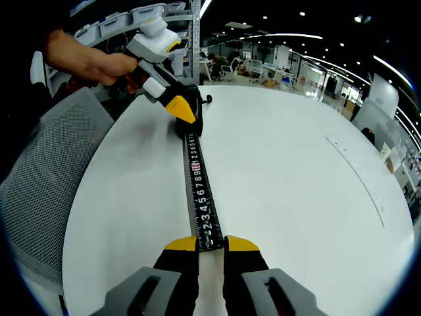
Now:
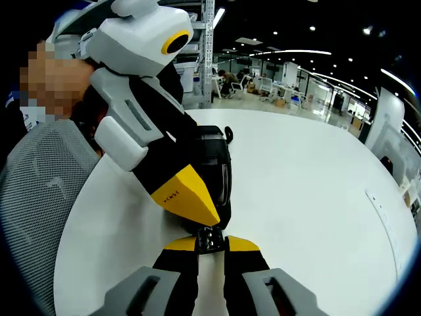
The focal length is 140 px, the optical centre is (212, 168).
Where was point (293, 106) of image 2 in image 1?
[283, 87]
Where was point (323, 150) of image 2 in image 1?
[287, 110]
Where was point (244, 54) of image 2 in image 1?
[234, 37]
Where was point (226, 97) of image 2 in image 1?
[216, 80]
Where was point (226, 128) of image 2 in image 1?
[208, 95]
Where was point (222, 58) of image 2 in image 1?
[212, 42]
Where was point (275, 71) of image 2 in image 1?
[266, 53]
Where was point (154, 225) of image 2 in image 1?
[160, 141]
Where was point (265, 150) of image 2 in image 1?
[234, 107]
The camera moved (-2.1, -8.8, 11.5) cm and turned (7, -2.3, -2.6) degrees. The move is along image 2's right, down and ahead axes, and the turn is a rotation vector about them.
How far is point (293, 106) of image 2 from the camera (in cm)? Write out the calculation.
In image 1: (283, 87)
Lens distortion: too large to triangulate
Estimated depth ≈ 380.4 cm
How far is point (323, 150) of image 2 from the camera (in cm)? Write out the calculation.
In image 1: (287, 110)
Lens distortion: too large to triangulate
Estimated depth ≈ 29.0 cm
